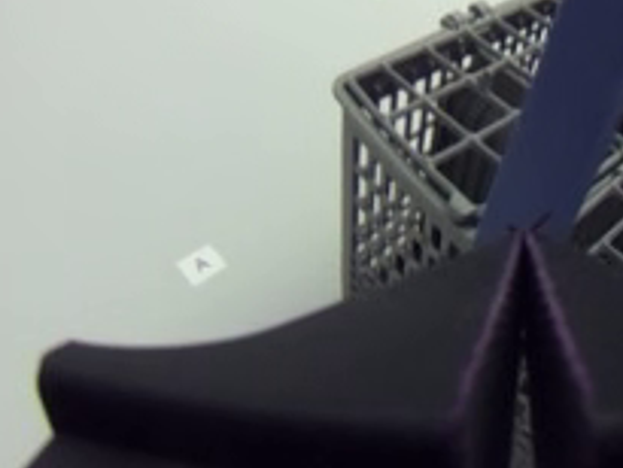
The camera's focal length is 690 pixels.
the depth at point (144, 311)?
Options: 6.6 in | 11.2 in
11.2 in
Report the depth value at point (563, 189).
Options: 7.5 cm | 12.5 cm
12.5 cm
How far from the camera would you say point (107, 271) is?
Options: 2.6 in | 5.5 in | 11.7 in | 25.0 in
11.7 in
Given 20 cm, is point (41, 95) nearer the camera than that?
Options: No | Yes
No
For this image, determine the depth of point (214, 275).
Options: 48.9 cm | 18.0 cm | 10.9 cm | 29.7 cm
29.7 cm
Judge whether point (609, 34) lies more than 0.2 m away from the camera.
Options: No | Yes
No
